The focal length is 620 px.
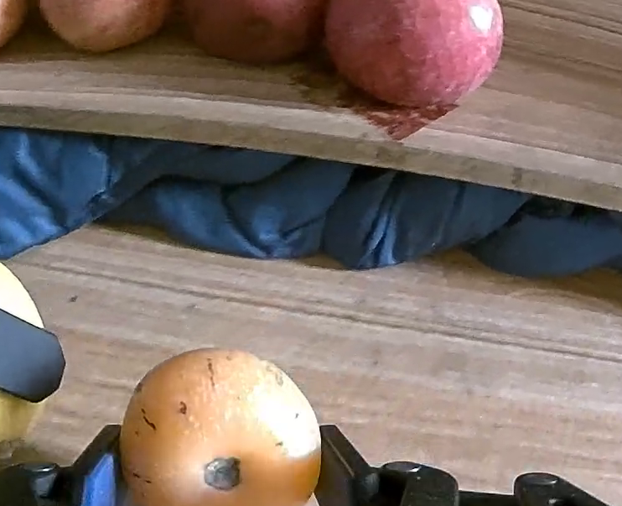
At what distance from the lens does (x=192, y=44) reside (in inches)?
10.77

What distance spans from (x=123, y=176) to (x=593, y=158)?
0.640 ft

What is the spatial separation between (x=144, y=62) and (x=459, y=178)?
143mm

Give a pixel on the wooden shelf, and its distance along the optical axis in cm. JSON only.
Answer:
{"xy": [592, 65], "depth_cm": 28.6}

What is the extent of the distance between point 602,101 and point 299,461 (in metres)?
0.23

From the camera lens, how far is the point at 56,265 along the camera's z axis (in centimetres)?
26.0

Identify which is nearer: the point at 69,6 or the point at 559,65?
the point at 69,6

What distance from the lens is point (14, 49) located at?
27.2 centimetres

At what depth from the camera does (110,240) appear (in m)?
0.27

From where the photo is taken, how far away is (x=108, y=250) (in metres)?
0.27

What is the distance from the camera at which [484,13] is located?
0.699ft

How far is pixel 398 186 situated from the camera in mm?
252

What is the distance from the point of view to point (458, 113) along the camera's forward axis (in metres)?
0.24

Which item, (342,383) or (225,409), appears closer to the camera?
(225,409)

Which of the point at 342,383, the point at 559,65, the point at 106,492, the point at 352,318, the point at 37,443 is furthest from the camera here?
the point at 559,65

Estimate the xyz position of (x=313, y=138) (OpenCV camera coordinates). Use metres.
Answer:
(0.002, -0.042, 0.230)

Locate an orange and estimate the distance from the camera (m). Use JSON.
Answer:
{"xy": [220, 451], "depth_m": 0.113}

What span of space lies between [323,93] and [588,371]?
6.13 inches

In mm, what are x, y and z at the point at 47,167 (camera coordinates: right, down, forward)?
(-112, -38, 252)
